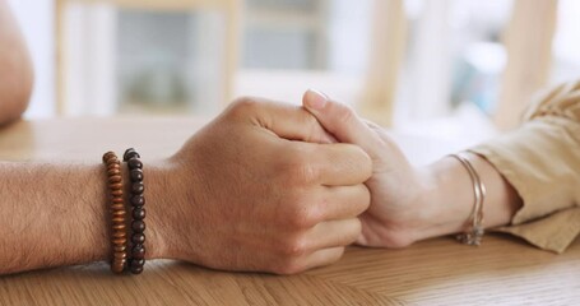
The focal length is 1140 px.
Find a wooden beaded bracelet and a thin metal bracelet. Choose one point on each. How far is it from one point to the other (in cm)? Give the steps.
Wooden beaded bracelet: pixel (137, 211), depth ≈ 60.6 cm
Thin metal bracelet: pixel (477, 207), depth ≈ 70.9 cm
Difference in the image plane ≈ 19.9 cm
Depth difference = 70.9 - 60.6 = 10.3 cm
Straight-line distance = √(difference in the image plane² + depth difference²) = √(19.9² + 10.3²) = 22.4 cm
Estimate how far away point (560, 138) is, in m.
0.740
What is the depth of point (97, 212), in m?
0.611
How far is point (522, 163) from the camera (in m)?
0.723
